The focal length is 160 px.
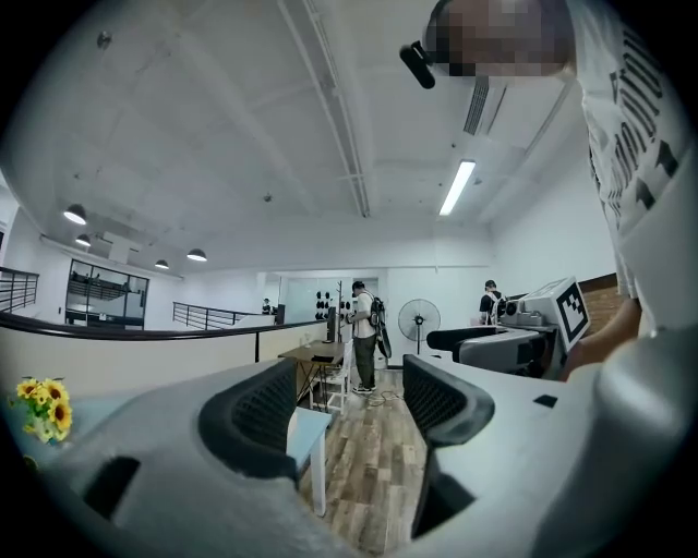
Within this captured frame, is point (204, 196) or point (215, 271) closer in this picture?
point (204, 196)

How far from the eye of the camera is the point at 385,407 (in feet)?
5.51

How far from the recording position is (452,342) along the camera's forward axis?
184 millimetres

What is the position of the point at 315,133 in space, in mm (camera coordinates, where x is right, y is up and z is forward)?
(-460, 2075, 1918)

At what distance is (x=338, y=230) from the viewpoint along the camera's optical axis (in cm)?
377.3

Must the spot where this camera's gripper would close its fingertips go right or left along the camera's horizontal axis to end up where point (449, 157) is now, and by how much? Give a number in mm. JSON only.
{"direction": "right", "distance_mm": 1570}

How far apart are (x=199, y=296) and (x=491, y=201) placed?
30.109 feet

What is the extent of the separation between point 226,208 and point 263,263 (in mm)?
1783

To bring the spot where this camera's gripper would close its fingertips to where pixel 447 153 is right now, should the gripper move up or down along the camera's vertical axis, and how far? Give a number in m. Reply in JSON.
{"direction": "up", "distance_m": 1.900}

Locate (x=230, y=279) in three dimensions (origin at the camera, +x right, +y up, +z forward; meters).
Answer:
(-3.843, -0.127, 4.739)

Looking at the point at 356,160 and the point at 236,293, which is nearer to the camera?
the point at 356,160

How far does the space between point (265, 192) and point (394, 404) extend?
4.45 meters

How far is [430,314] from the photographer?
9.272ft

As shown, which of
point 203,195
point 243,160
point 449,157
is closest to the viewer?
point 449,157

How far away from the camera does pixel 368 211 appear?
3494mm

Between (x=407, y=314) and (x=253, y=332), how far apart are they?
8.349 ft

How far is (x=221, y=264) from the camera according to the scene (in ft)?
14.54

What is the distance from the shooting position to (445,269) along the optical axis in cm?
311.9

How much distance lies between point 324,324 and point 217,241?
4819 millimetres

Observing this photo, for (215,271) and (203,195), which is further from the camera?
(215,271)

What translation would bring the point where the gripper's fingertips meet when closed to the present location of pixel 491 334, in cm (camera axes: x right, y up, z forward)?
(17.7, -2.2, 5.4)

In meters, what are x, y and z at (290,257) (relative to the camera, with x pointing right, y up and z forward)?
(-1.402, 0.446, 3.913)

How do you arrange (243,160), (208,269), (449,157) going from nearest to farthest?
(449,157)
(243,160)
(208,269)

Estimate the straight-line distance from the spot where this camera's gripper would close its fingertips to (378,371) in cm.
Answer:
340.0

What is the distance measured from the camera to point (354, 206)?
364.7 centimetres

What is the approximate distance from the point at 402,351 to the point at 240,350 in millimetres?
2928

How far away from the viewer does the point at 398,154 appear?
6.897ft
